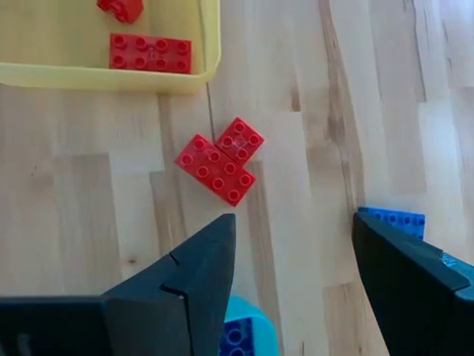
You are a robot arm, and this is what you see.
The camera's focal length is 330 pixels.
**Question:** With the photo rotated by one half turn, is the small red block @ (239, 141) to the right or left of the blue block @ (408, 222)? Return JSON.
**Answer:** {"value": "right"}

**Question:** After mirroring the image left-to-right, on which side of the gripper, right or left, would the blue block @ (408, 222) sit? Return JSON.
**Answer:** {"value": "left"}

